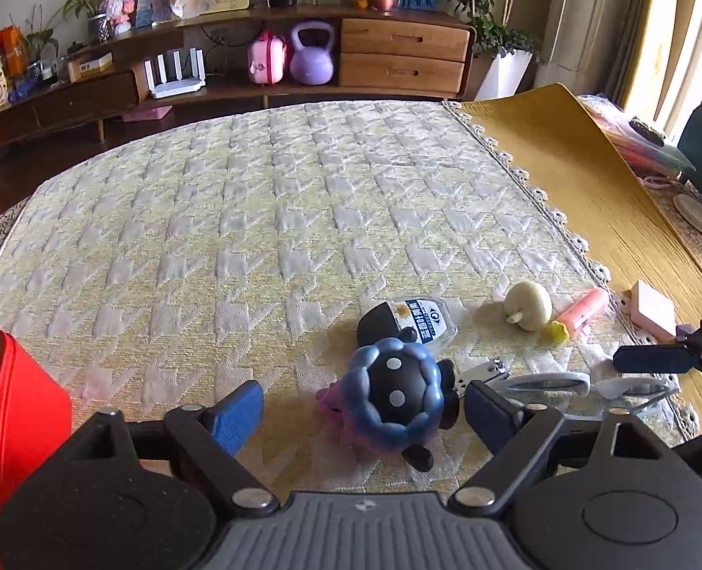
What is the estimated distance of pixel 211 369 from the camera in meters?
0.192

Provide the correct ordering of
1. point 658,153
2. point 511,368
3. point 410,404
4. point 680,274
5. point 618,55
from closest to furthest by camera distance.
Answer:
1. point 410,404
2. point 511,368
3. point 680,274
4. point 658,153
5. point 618,55

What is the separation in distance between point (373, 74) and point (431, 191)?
124.5 centimetres

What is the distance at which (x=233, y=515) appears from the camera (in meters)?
0.055

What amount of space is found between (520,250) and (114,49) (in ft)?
5.792

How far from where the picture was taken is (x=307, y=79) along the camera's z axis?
1323 mm

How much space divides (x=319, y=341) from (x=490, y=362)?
9.4 cm

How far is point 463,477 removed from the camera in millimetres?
157

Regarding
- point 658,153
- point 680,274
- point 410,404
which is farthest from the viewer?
point 658,153

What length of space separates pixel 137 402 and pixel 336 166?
0.251 m

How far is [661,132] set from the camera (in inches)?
15.31

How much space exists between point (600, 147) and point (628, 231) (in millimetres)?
140

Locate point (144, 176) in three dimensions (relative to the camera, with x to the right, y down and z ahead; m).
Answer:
(-0.199, -0.105, 0.318)

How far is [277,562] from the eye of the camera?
43 millimetres

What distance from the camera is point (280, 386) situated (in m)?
0.188

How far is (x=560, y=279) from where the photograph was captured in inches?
9.82

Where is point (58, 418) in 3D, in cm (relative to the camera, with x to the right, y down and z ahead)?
(-15.5, 6.9, 14.7)

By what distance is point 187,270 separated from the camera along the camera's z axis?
0.784 feet

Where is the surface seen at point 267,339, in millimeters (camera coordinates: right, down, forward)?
(-46, 30, 207)

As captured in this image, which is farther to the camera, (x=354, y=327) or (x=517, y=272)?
(x=517, y=272)

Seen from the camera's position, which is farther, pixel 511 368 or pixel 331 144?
pixel 331 144

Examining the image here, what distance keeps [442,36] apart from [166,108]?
1272 mm

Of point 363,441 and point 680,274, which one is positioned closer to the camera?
point 363,441
